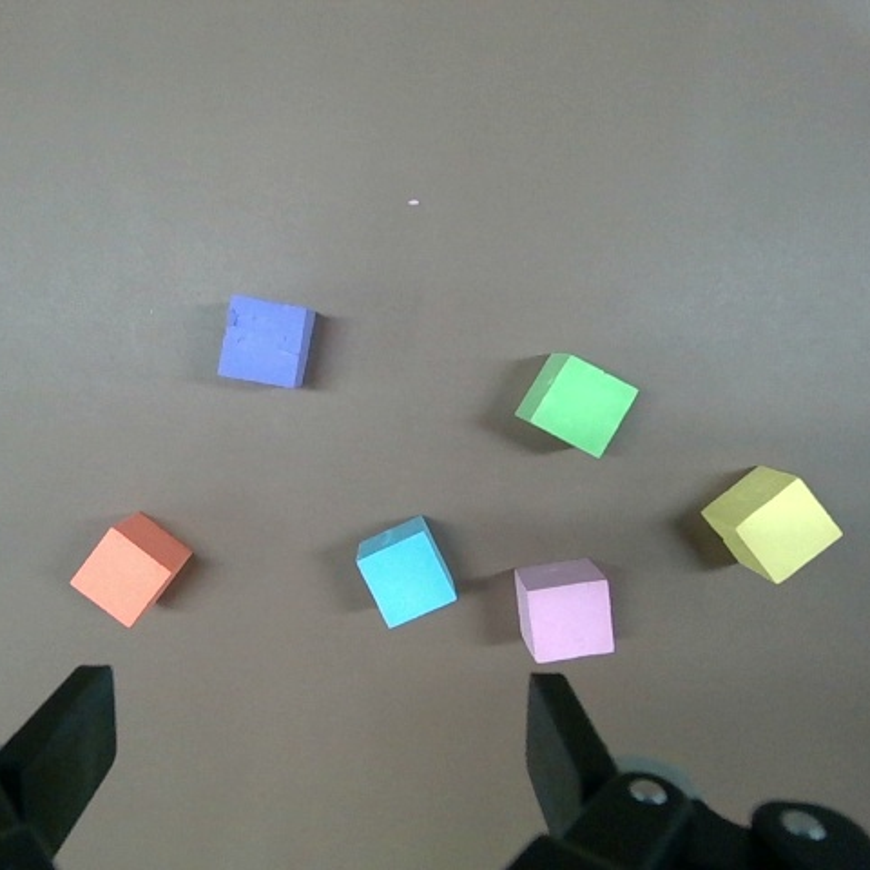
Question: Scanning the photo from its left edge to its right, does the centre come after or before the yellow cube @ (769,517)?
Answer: before

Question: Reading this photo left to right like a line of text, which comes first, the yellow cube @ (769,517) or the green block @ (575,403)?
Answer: the green block

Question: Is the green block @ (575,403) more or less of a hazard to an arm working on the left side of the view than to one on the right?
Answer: less

